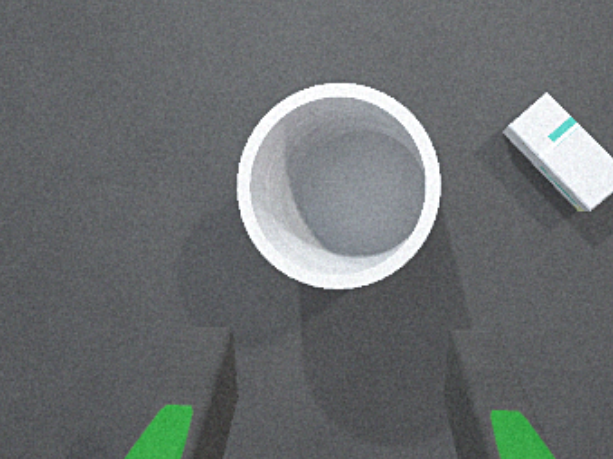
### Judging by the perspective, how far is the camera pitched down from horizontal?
77°

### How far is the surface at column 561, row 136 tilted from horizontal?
0°

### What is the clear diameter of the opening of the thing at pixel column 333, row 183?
0.06 metres

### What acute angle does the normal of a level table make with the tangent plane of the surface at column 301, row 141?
0°

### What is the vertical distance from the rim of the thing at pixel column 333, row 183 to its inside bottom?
0.08 metres

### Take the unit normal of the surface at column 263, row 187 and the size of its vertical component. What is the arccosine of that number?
90°

